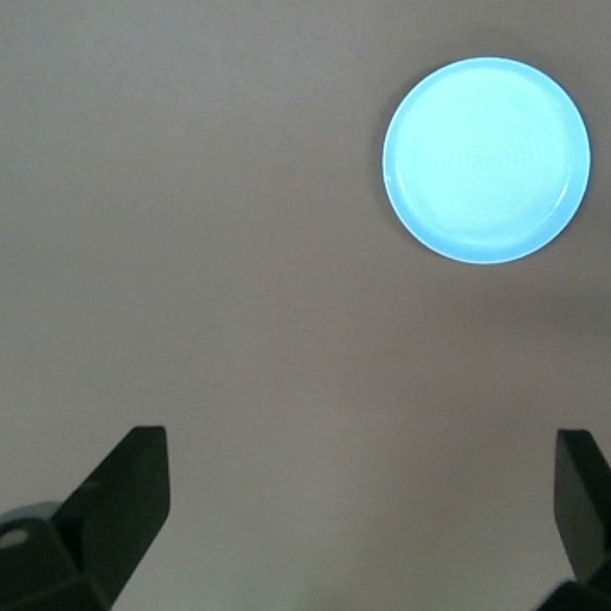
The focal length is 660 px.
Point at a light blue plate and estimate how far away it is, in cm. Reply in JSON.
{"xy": [486, 151], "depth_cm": 60.3}
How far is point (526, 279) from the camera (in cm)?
62.7
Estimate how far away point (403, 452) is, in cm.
65.8
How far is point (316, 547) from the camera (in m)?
0.677
